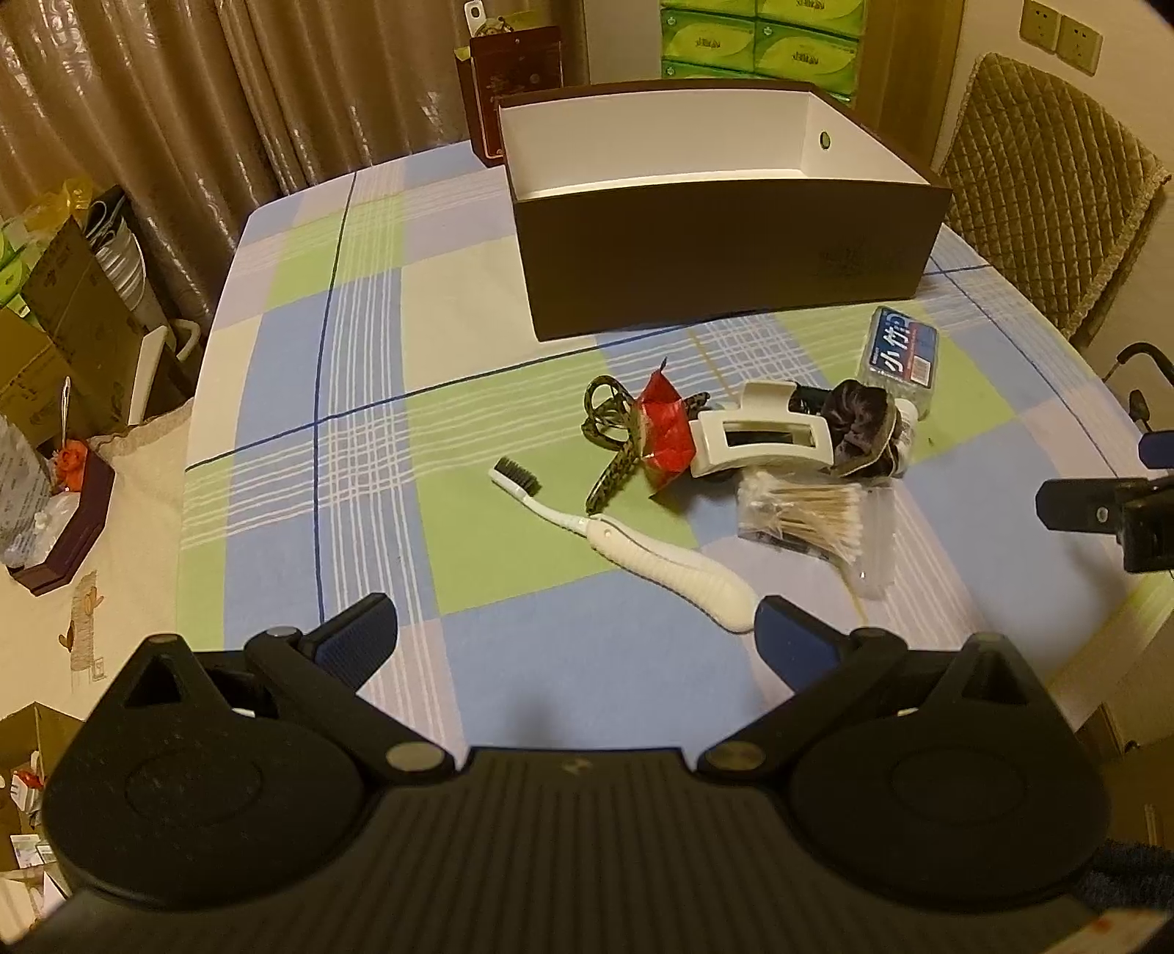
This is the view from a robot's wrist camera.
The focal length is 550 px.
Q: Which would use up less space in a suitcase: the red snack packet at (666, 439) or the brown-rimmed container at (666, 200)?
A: the red snack packet
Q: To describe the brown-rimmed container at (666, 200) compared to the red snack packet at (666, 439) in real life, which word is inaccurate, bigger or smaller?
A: smaller
